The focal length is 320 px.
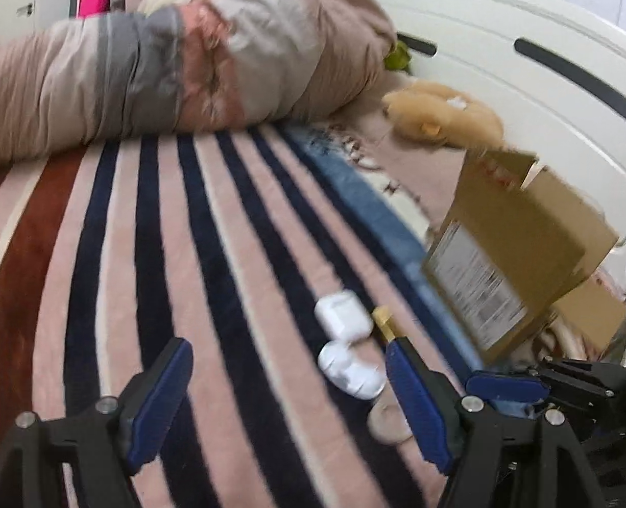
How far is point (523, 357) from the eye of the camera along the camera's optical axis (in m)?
0.311

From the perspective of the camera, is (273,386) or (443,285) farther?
(443,285)

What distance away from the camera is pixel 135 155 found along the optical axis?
0.440 metres

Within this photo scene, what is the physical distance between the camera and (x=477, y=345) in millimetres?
303

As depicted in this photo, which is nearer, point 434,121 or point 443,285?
point 443,285

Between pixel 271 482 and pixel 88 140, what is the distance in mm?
564

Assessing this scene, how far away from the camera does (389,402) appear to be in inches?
9.40

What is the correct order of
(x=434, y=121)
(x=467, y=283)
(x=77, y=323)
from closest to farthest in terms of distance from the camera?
(x=77, y=323)
(x=467, y=283)
(x=434, y=121)

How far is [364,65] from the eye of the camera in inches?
22.19

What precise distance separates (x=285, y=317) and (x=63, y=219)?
30.4 cm

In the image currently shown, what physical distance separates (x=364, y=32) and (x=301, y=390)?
0.659 metres

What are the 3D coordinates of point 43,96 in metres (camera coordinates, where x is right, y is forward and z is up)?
(-0.403, 0.295, 0.246)

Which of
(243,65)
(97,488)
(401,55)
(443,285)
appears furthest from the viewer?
(401,55)

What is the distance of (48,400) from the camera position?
15.6 cm

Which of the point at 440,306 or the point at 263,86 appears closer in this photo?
the point at 440,306

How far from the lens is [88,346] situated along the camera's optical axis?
20.3cm

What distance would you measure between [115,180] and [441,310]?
1.547ft

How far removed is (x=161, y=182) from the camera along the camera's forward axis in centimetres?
40.1

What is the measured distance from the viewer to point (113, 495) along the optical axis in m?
0.038

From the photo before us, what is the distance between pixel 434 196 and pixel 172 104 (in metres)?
0.460

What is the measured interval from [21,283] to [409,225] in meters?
0.504

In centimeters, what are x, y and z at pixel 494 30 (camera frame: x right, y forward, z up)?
(55.8, 64.1, 66.5)

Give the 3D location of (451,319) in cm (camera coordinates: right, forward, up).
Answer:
(16.3, 33.5, -7.5)
